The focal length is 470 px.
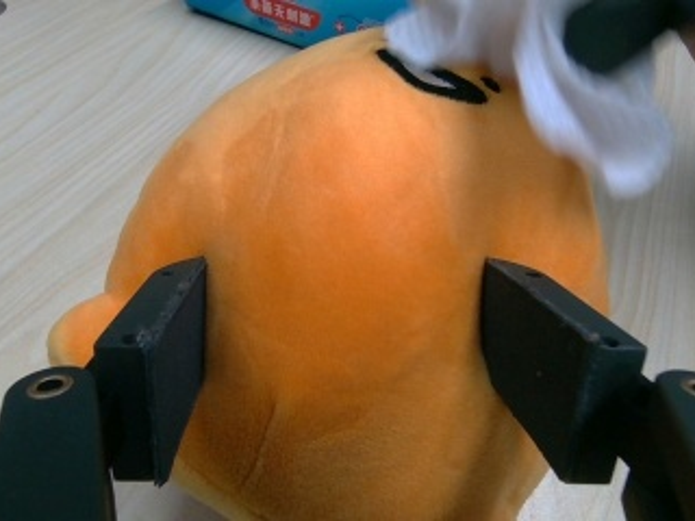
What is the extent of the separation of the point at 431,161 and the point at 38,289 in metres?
0.17

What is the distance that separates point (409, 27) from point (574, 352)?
0.224 ft

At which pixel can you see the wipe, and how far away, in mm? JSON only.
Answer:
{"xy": [591, 98], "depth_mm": 100}

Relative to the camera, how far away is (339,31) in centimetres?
28.3

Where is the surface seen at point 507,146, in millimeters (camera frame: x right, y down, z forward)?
(31, -22, 94)

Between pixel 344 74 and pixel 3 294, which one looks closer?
pixel 344 74

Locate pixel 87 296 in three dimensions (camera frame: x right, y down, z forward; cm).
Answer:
(-10.3, 1.4, 17.6)

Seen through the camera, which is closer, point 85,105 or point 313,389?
point 313,389

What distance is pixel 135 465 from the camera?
61 millimetres

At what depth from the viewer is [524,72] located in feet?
0.29

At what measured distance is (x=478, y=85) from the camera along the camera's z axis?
3.74 inches

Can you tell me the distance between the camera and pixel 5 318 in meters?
0.17

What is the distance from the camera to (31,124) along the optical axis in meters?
0.24

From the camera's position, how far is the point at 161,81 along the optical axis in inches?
10.93

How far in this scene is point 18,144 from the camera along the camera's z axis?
23.2cm

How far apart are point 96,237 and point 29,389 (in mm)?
158

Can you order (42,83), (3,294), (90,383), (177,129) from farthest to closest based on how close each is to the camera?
(42,83) → (177,129) → (3,294) → (90,383)

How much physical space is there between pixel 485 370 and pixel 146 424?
5.9cm
